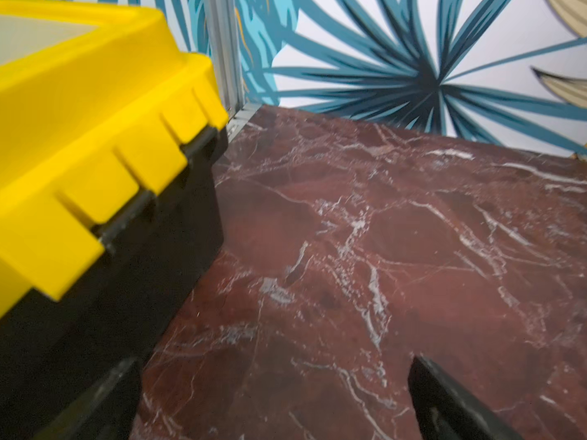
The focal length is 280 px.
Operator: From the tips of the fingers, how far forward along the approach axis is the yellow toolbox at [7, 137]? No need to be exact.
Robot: 3 centimeters.
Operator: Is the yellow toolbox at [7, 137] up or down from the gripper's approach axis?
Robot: Up.
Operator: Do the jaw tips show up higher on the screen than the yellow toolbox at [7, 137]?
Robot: No.
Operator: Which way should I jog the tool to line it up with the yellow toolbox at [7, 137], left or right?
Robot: Left.
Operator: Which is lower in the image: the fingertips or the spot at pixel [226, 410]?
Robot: The spot at pixel [226, 410].
